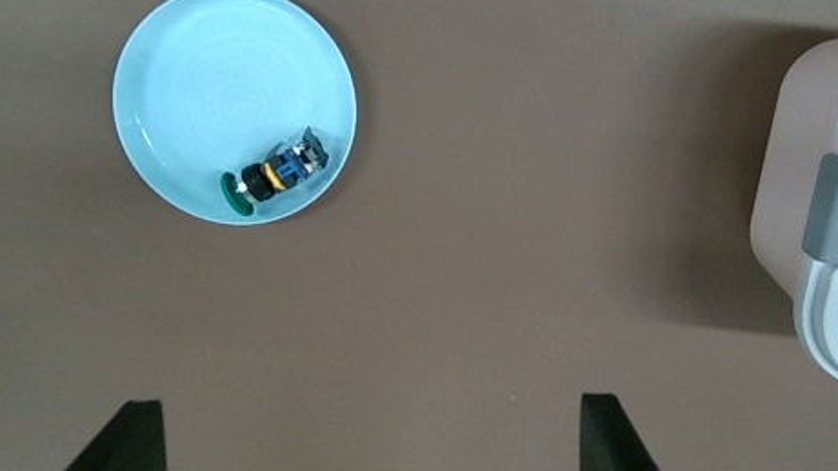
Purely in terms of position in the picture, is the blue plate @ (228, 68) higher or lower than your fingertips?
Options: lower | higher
higher
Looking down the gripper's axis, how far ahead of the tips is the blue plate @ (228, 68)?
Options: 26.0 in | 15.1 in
15.1 in
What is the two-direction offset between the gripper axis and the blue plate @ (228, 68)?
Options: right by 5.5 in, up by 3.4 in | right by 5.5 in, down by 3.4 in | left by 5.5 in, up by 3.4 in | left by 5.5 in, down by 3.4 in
left by 5.5 in, up by 3.4 in
